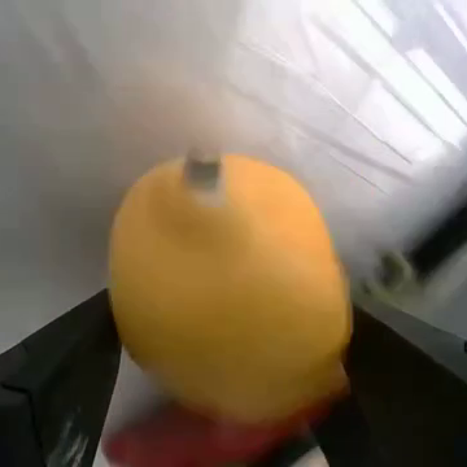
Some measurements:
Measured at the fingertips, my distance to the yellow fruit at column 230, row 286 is 3.3 centimetres.
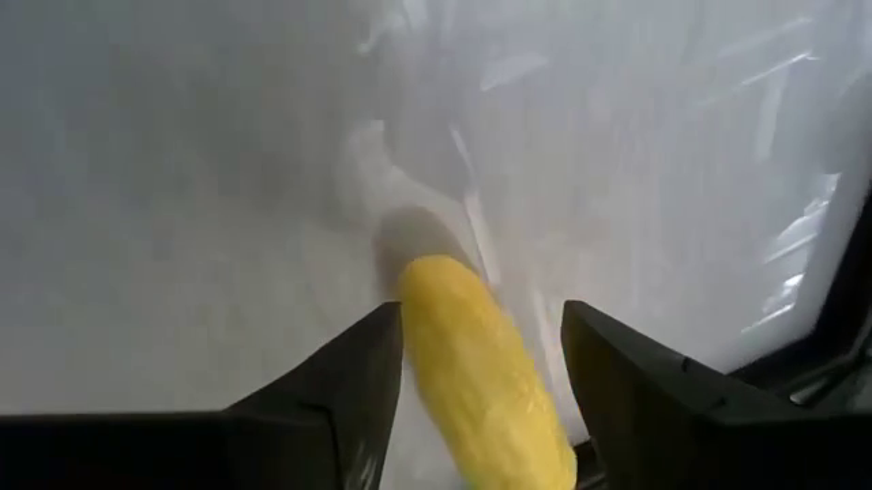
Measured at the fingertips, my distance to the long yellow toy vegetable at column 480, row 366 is 1.5 centimetres.
